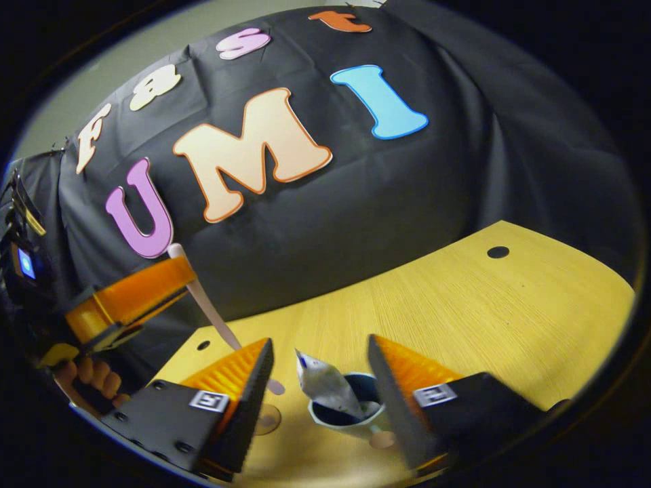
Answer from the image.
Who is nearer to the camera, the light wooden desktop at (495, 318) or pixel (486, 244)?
The light wooden desktop at (495, 318)
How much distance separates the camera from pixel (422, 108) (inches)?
16.5 inches
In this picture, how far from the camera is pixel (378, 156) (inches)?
18.2 inches
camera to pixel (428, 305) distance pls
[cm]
34.6 centimetres
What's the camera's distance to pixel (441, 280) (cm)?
39.4 centimetres
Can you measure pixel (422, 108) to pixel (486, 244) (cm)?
42.5 centimetres
